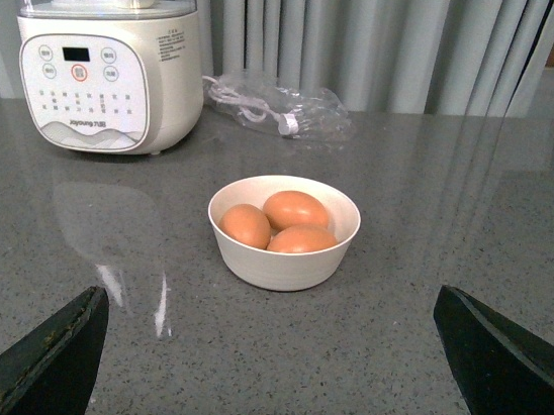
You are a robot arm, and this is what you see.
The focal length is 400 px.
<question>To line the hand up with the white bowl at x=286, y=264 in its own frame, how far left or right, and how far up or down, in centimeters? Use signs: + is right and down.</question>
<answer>2.9, 10.1</answer>
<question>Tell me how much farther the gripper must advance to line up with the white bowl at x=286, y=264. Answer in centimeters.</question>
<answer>14.3</answer>
